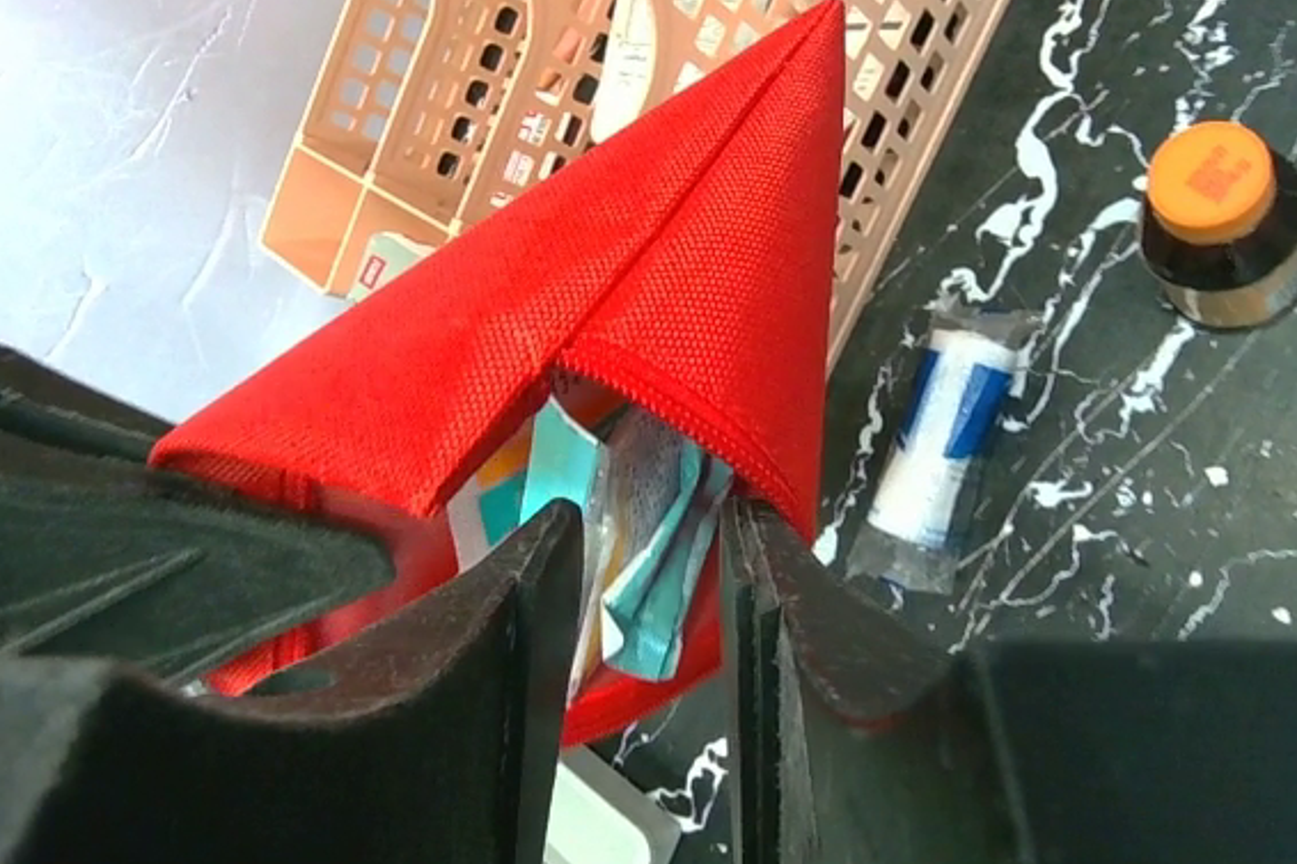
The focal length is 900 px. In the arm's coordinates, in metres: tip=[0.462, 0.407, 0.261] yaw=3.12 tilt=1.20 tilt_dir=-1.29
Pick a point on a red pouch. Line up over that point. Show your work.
Red pouch: pixel (663, 271)
Where the gripper would land: (1040, 565)
Gap right in the picture ≈ 0.009 m (as if seen from straight overhead; perspective puts the point's pixel left of the landing spot)
Gap up in the picture ≈ 0.038 m
Picture right, in the arm's axes = (cos(yaw), sin(yaw)) = (cos(3.12), sin(3.12)) = (-1.000, 0.022)
Picture up, in the arm's axes = (-sin(yaw), cos(yaw)) = (-0.022, -1.000)
Move = gap right × picture right + gap up × picture up = 0.009 × (-1.000, 0.022) + 0.038 × (-0.022, -1.000) = (-0.010, -0.038) m
Target = tip + move = (0.462, 0.407) + (-0.010, -0.038) = (0.452, 0.369) m
Distance to move = √((-0.010)² + (-0.038)²) = 0.039 m
Lined up before moving (within 0.02 m)? 0.039 ≥ 0.02, so no
